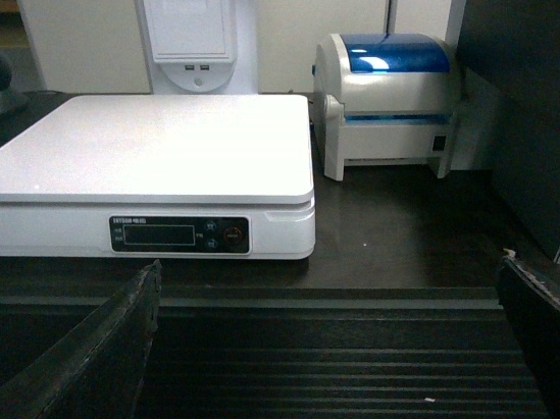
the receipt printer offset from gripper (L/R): right: 10 centimetres
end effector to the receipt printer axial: 42 centimetres
